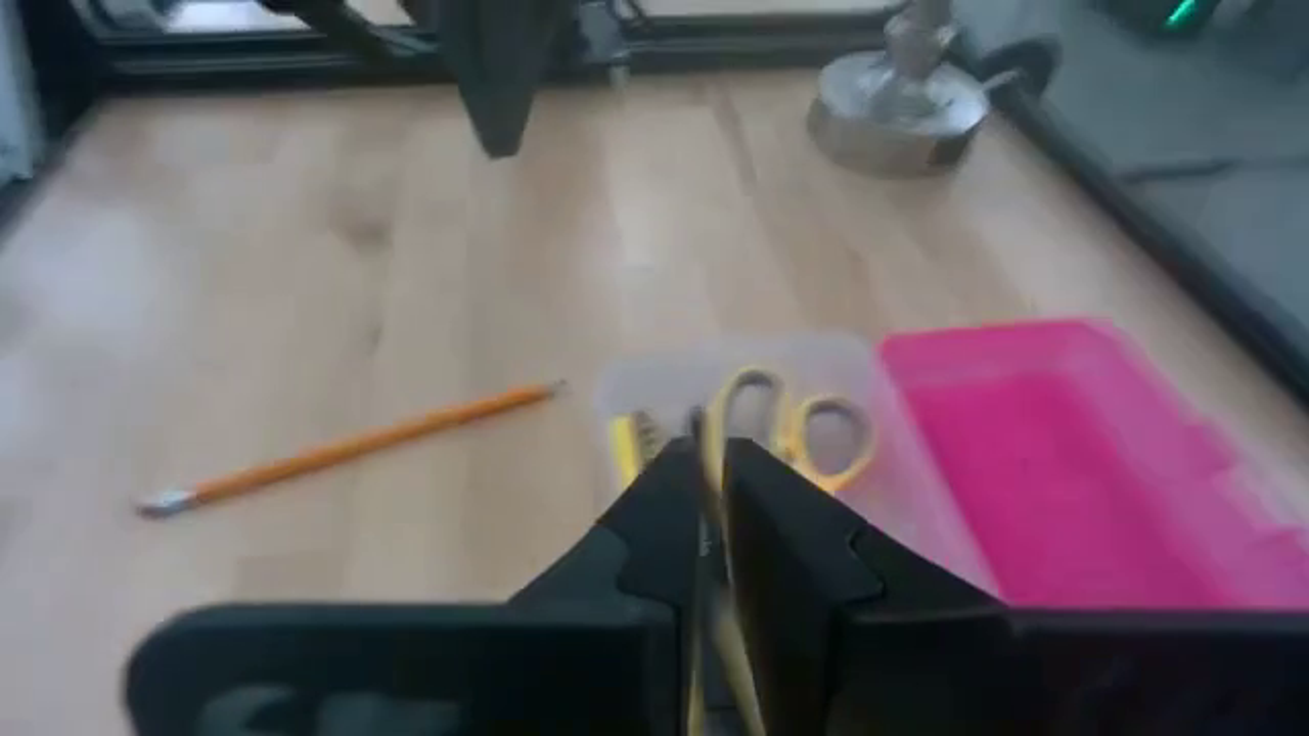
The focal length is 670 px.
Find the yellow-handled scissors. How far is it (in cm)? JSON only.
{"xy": [784, 436], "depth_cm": 29.9}
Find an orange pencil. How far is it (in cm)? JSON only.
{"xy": [178, 499], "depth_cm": 28.7}
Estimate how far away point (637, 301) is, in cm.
38.8
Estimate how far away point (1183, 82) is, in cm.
251.6
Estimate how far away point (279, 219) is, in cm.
42.5
